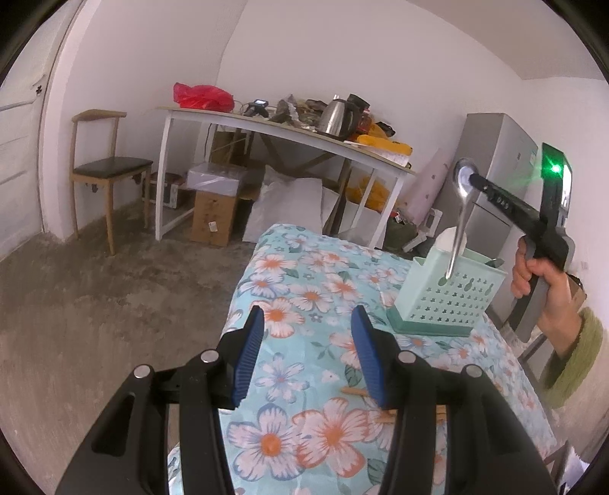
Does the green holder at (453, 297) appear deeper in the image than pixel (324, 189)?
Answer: No.
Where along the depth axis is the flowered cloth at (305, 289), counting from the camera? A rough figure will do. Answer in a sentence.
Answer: It's about 33 cm away.
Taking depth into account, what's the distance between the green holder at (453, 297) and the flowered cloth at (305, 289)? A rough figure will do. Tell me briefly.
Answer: Approximately 22 cm.
